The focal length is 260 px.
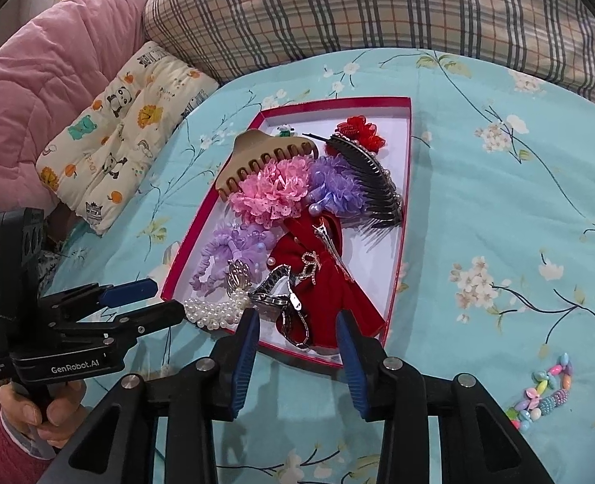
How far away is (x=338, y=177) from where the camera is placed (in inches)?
8.31

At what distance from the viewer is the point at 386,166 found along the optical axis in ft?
0.789

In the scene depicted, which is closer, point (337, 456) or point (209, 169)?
point (337, 456)

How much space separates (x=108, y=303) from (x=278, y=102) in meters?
0.353

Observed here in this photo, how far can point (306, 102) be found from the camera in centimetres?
30.5

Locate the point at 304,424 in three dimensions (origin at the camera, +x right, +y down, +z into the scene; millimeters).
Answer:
(6, 126, 146)

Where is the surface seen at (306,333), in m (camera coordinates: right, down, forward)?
(0.007, 0.062, 0.168)

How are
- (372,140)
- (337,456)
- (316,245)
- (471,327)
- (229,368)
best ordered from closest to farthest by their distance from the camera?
(229,368) → (337,456) → (471,327) → (316,245) → (372,140)

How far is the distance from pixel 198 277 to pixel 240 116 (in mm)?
286

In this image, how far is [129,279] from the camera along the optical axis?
29.5cm

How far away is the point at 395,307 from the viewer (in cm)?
17.5

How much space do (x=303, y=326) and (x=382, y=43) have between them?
422 mm

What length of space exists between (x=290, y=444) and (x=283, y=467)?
0.019 meters

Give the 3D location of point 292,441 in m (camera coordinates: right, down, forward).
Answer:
(-0.003, 0.137, 0.138)

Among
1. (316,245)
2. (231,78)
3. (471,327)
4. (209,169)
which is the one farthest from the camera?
(231,78)

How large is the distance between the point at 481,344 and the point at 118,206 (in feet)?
1.867

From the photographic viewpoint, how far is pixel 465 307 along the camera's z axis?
6.09 inches

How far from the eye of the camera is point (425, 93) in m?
0.253

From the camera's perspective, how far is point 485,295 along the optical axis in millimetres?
152

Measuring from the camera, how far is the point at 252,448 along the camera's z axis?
0.140 meters

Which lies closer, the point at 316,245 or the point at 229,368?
the point at 229,368

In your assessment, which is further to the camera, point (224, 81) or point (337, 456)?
point (224, 81)

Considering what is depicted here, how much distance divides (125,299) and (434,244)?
0.271m
